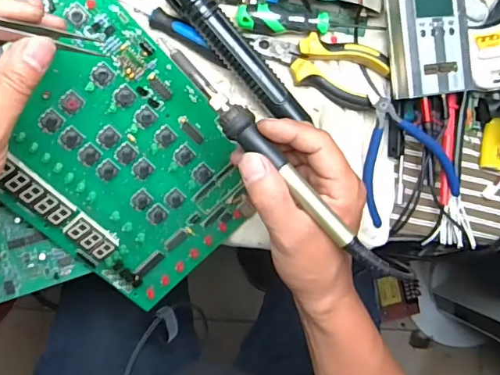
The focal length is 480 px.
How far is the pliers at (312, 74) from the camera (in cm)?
41.4
